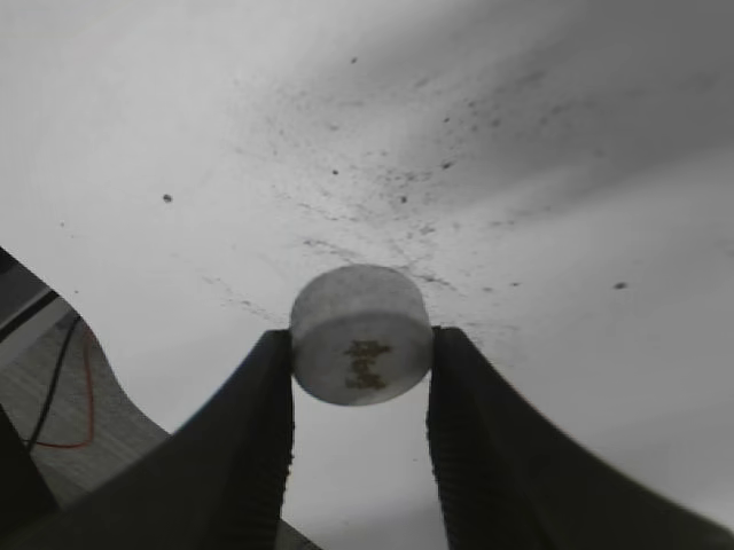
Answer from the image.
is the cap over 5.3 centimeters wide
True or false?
false
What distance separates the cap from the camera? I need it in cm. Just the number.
11.3
